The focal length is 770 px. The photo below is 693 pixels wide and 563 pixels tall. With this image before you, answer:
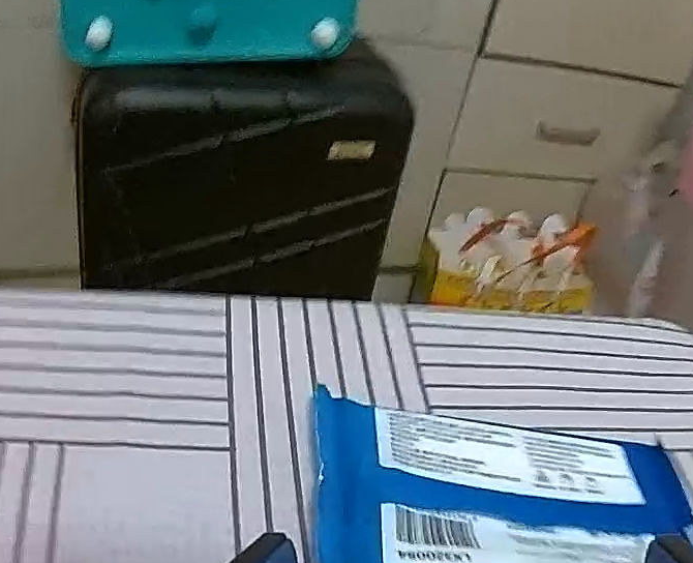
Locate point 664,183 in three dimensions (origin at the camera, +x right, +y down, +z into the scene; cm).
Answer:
(46.4, -15.3, 107.2)

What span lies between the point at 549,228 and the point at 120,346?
3.224 feet

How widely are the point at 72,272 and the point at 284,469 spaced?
92.1 centimetres

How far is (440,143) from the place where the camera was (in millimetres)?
1086

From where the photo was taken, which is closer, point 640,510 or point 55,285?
point 640,510

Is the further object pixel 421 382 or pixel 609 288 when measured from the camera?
pixel 609 288

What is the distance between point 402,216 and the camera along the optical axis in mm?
1159

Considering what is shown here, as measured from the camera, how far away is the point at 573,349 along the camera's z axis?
316 mm

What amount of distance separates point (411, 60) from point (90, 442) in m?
0.849

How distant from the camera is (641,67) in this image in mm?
1054

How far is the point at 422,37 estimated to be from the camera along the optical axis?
3.203 ft

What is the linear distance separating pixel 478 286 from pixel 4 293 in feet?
2.922

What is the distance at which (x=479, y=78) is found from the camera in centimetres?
102.8

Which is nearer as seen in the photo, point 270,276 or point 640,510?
point 640,510

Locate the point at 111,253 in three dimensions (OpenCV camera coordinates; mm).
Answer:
(-255, -34, 810)

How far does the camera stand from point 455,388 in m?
0.285

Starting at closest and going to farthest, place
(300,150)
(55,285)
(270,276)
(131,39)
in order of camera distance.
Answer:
(131,39) < (300,150) < (270,276) < (55,285)

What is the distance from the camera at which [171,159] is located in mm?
756

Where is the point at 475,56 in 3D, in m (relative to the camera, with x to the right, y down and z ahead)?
(0.166, -0.306, 1.006)

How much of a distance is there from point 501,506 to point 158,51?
64.4 centimetres

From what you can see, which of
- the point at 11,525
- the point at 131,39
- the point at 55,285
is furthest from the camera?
the point at 55,285

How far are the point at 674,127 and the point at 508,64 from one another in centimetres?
29.3

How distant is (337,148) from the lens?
0.794 meters
